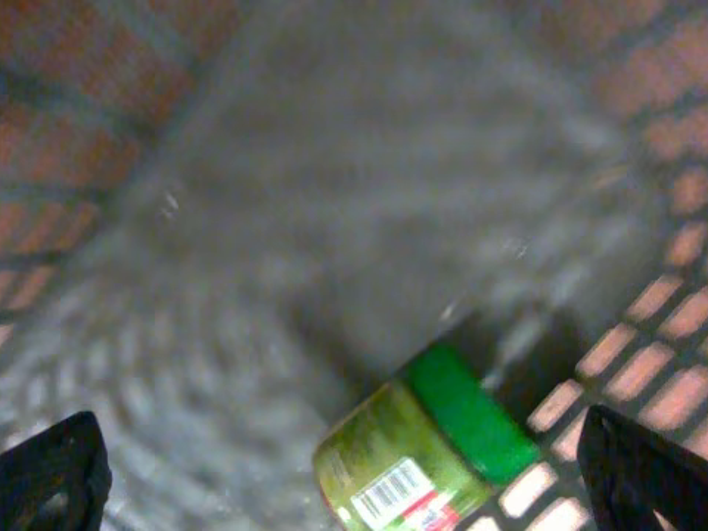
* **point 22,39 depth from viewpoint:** 12.2cm
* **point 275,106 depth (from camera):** 22.7cm
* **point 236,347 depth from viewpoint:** 25.0cm
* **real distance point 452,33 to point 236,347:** 18.7cm
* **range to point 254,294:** 24.5cm
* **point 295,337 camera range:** 25.1cm
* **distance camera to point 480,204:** 24.3cm
